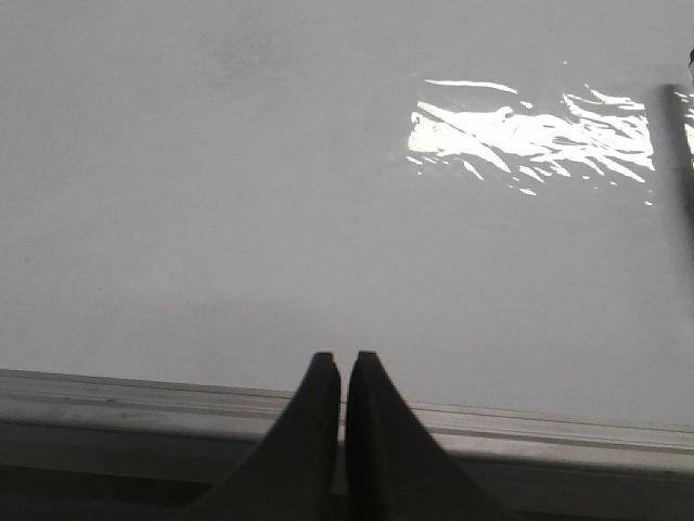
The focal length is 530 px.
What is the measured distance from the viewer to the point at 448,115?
26.4 cm

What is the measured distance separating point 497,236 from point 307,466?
18.4 centimetres

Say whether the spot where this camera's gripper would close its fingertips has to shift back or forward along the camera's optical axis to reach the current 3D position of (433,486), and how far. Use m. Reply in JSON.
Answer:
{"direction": "back", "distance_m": 0.049}

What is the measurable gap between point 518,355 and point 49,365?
192 mm

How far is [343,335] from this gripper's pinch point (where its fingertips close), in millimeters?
107

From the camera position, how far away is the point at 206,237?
235mm

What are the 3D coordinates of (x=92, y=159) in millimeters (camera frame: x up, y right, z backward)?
(36, -115, -244)

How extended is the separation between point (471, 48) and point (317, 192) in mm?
111

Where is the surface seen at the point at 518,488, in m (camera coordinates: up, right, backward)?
(-0.097, 0.066, -0.208)

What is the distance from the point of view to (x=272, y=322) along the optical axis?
22.4 cm

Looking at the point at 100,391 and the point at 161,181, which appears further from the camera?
the point at 161,181

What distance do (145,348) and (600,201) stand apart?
0.209 metres

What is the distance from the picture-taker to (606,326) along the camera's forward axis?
8.90 inches

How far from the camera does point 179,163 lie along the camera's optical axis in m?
0.247

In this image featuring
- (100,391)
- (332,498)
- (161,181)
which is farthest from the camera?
(161,181)

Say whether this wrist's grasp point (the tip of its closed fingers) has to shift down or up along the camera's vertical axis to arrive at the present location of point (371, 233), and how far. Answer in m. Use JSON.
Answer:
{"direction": "up", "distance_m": 0.035}

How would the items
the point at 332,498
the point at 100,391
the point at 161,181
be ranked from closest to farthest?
the point at 332,498 → the point at 100,391 → the point at 161,181

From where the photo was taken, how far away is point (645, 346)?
224mm

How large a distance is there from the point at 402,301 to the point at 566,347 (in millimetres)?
70

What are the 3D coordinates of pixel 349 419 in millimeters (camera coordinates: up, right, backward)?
(-33, 0, -98)

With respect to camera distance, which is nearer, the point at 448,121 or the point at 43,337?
the point at 43,337

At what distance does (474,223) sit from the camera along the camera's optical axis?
24.0 centimetres

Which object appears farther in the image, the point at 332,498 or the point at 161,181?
the point at 161,181

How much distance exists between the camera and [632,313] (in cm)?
22.8

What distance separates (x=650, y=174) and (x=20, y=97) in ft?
0.966

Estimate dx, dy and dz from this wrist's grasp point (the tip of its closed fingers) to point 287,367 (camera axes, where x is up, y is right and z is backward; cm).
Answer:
(-2.0, -2.4, -10.4)

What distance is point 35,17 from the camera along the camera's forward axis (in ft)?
0.844
